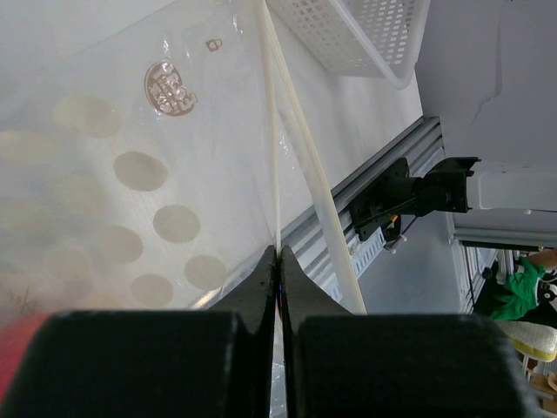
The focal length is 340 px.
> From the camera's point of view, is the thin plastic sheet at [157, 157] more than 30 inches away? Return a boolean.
false
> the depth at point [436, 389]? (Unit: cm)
3.0 centimeters
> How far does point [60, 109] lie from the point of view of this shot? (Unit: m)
0.252 meters
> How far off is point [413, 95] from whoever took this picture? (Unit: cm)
67.8 centimeters
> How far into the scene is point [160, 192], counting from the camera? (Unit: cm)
31.6 centimeters
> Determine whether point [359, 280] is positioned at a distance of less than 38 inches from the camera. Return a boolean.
true
